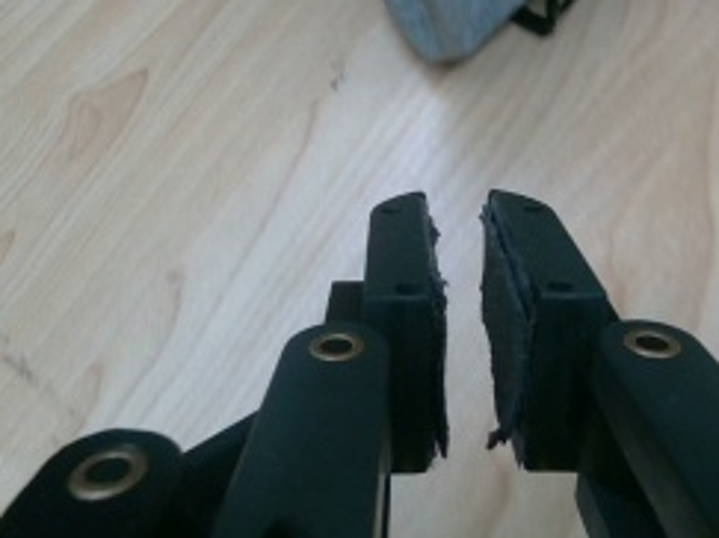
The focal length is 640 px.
Q: Work out how far the surface at (323, 438) is from the camera's viewpoint. Use mm. Roughly is fine. Number only.
A: 62
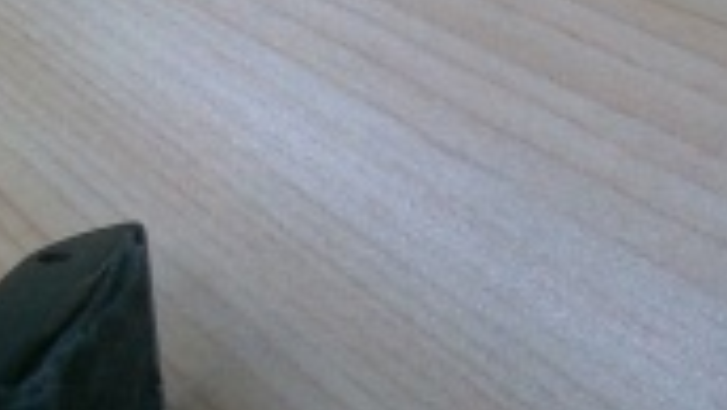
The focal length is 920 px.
Q: Work out how far the surface at (137, 217) is from the camera's viewpoint. Use mm. Roughly is fine. Number only.
A: 119
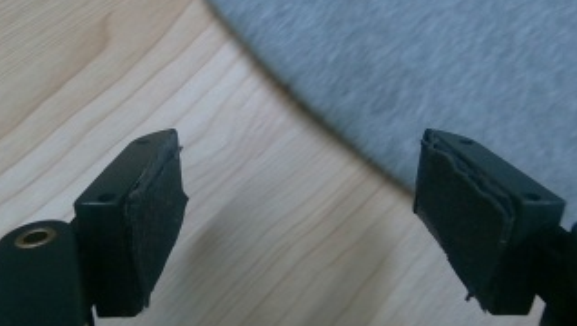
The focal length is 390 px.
Q: Work out how far the surface at (371, 210) is from the camera's viewpoint. Use mm. Roughly is fine. Number only.
A: 121
